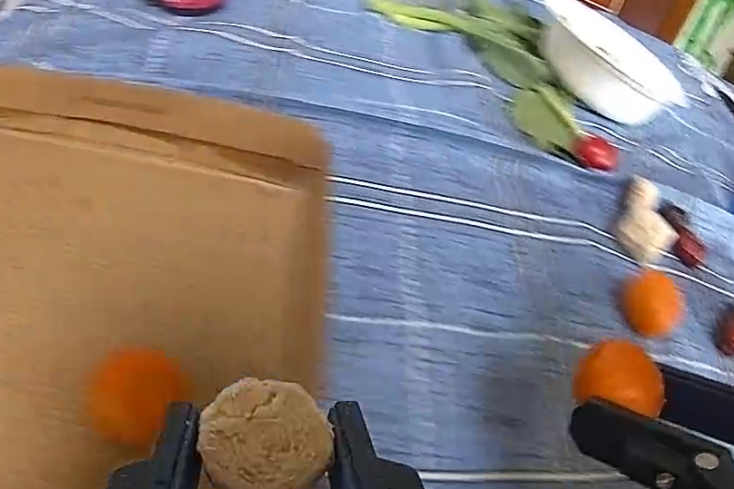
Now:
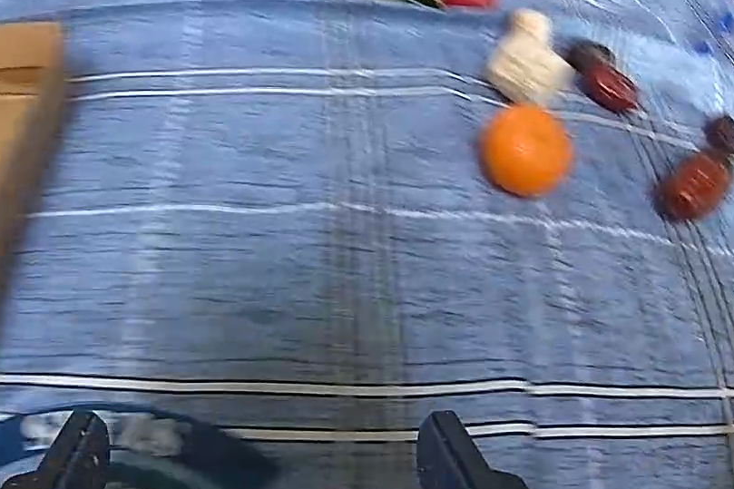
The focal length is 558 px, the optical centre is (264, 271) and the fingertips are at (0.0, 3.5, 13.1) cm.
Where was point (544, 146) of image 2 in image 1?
[669, 305]
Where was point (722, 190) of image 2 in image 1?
out of view
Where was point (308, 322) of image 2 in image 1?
[541, 428]
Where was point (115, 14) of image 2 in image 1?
[319, 112]
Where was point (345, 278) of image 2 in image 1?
[556, 396]
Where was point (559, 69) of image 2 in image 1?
[665, 235]
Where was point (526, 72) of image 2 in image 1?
[647, 236]
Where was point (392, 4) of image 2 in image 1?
[544, 155]
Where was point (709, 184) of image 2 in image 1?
out of view
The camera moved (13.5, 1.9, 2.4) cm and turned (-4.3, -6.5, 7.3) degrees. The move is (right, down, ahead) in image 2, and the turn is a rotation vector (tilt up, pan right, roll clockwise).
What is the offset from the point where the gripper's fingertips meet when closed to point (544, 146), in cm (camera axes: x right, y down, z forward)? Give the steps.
Same point in image 1: (669, 305)
Lens distortion: too large to triangulate
Depth by eye ≈ 18.7 cm
Right of the camera ≈ 10.5 cm
Down from the camera ≈ -4.7 cm
From the fingertips = (right, down, depth) − fingertips = (10.5, -4.7, 18.7) − (0.0, 3.5, 13.1) = (10.5, -8.2, 5.6) cm
Between the fingers? no
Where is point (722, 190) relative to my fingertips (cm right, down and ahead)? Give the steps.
Same point in image 1: out of view, so can't triangulate
Depth by eye ≈ 19.0 cm
Right of the camera ≈ 21.0 cm
Down from the camera ≈ -3.7 cm
From the fingertips = (right, down, depth) − fingertips = (21.0, -3.7, 19.0) − (0.0, 3.5, 13.1) = (21.0, -7.2, 5.9) cm
Between the fingers? no
